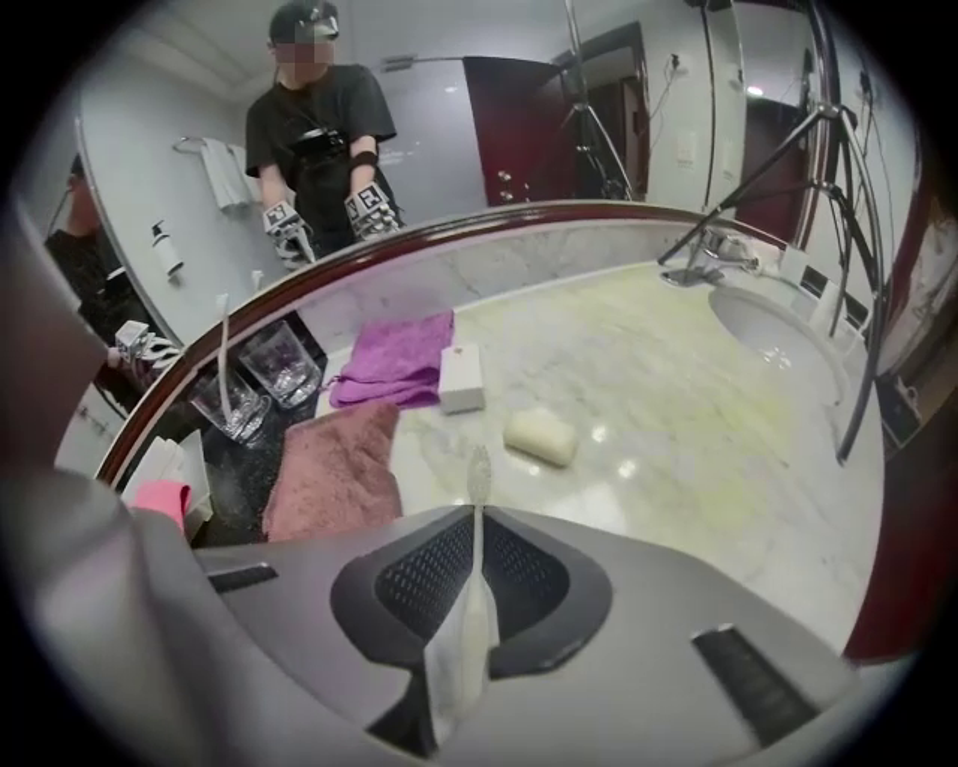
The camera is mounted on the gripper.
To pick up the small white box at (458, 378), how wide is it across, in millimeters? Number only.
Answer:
39
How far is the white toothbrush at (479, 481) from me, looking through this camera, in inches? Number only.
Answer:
4.6
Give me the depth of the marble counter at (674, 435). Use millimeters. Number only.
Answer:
157
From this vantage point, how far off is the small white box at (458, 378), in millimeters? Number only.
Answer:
201
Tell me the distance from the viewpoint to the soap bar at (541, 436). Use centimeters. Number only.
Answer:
16.3
